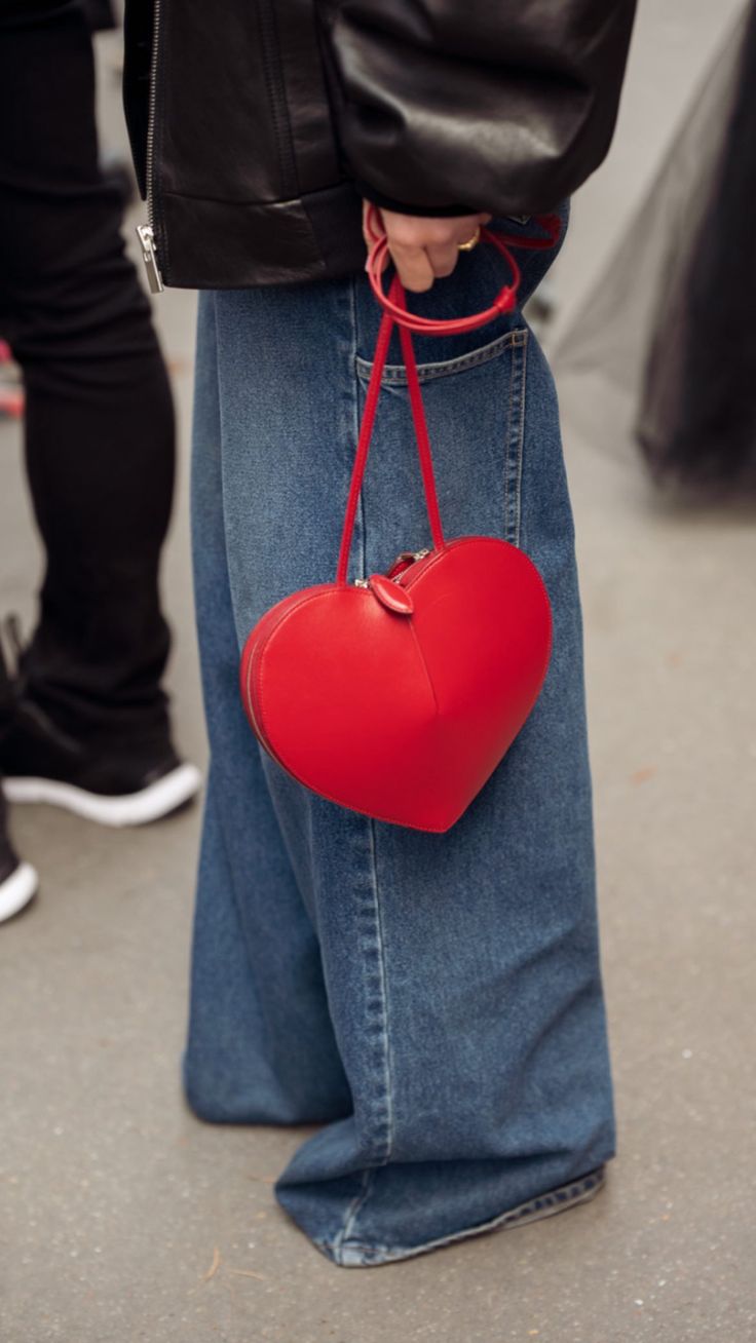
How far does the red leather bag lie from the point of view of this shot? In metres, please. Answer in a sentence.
The camera is 1.66 meters from the red leather bag.
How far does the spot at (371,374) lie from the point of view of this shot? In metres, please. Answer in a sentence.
The camera is 1.65 meters from the spot at (371,374).
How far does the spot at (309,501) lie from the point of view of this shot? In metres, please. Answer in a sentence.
The camera is 1.73 meters from the spot at (309,501).
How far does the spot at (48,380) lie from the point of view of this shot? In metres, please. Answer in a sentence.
The camera is 2.41 meters from the spot at (48,380).
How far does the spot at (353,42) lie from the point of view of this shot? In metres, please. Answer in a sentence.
The camera is 1.50 meters from the spot at (353,42).
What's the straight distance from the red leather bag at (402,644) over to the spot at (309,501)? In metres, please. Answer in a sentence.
The distance is about 0.15 meters.
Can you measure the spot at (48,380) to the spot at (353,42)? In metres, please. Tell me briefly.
0.98 meters or so.
